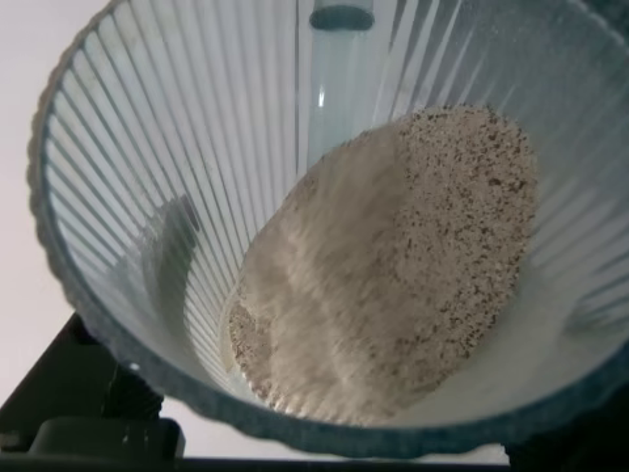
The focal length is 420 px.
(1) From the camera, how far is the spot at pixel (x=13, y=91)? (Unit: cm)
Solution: Estimated at 21.0 cm.
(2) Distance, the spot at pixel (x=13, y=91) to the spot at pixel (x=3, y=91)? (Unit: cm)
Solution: Just about 0.5 cm.
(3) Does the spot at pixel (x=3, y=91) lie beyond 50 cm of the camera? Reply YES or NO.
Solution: NO
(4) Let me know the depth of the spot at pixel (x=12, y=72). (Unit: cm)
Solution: The depth is 20.7 cm.
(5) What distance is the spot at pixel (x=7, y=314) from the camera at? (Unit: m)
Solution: About 0.230 m.
